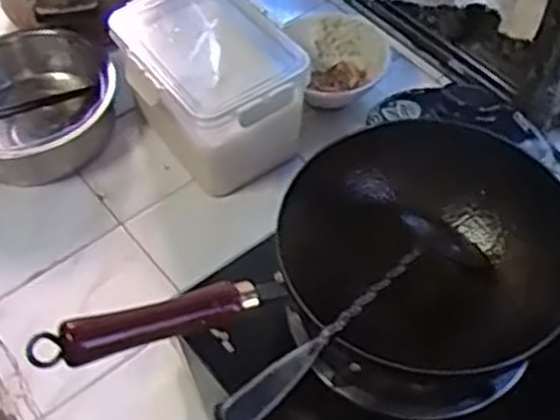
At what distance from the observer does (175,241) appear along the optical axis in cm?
88.4

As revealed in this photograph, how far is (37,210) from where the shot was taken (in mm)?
916

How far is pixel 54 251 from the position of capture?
2.873 feet

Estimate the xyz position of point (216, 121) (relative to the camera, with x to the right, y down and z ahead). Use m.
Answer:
(-0.065, -0.091, 0.811)

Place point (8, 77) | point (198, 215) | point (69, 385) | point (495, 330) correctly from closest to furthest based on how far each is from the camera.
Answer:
point (495, 330)
point (69, 385)
point (198, 215)
point (8, 77)

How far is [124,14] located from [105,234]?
9.91 inches

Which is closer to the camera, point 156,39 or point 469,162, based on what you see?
point 469,162

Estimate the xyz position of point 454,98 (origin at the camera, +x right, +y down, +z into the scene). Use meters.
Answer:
(0.191, -0.123, 0.874)

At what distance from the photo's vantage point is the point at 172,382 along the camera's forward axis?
78.5 centimetres

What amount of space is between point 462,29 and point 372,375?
0.499 meters

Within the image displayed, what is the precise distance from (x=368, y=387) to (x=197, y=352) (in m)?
0.159

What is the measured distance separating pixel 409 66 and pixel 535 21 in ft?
0.640

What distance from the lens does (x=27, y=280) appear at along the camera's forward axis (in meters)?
0.852

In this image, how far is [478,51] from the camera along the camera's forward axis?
992 millimetres

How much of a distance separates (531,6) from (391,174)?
0.257 metres

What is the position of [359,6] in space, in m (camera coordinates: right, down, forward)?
(0.103, -0.264, 1.027)

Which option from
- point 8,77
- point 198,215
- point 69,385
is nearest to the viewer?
point 69,385

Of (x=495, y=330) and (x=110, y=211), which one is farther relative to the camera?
(x=110, y=211)

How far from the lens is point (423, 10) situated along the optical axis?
38.89 inches

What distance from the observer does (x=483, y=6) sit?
96.2cm

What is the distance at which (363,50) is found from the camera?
1015mm

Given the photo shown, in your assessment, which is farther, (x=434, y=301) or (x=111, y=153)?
(x=111, y=153)

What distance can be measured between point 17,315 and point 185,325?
31.1 cm
